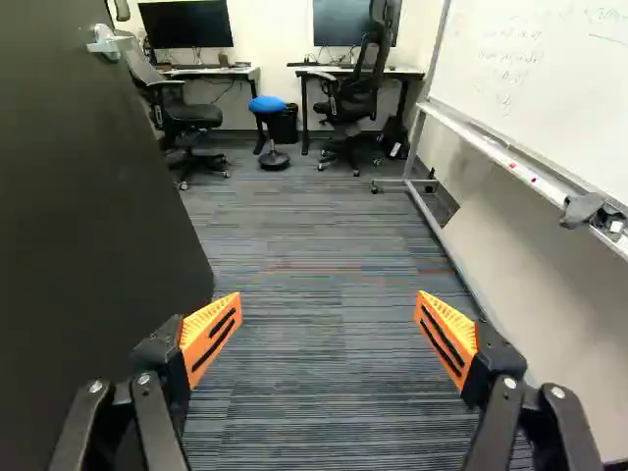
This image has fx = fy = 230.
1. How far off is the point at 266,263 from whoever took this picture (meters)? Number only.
1.38
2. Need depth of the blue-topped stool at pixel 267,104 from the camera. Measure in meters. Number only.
1.94
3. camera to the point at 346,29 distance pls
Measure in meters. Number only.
2.17
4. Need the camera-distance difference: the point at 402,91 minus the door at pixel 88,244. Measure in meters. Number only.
2.17
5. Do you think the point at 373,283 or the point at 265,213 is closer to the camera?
point at 373,283
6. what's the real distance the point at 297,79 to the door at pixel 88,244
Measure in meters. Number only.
2.92
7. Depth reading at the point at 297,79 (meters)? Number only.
2.67
